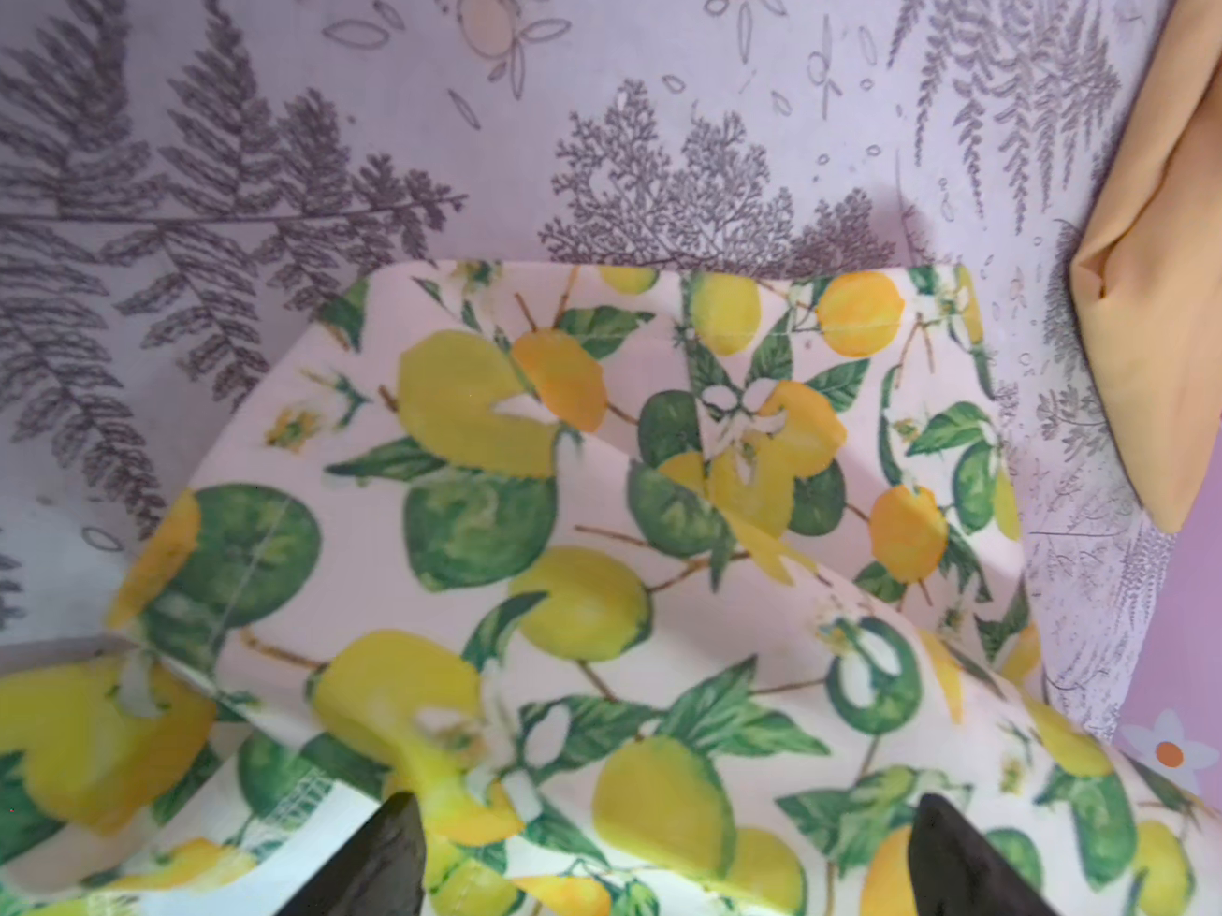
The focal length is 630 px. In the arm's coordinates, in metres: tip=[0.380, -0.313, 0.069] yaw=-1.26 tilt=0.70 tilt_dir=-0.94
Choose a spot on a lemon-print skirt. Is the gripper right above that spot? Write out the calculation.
Lemon-print skirt: at (579, 562)
Where the gripper would land: (659, 820)
Offset right in the picture: about -0.002 m
Offset up in the picture: about 0.033 m
Picture right, in the arm's axes = (cos(yaw), sin(yaw)) = (cos(-1.26), sin(-1.26)) = (0.306, -0.952)
Picture up, in the arm's axes = (-sin(yaw), cos(yaw)) = (0.952, 0.306)
Move = offset right * picture right + offset up * picture up = -0.002 * (0.306, -0.952) + 0.033 * (0.952, 0.306) = (0.031, 0.012) m
New position = tip + move = (0.380, -0.313) + (0.031, 0.012) = (0.411, -0.301) m
Length of the move = sqrt(0.031^2 + 0.012^2) = 0.033 m
Lined up (within 0.02 m)? 0.033 >= 0.02, so no
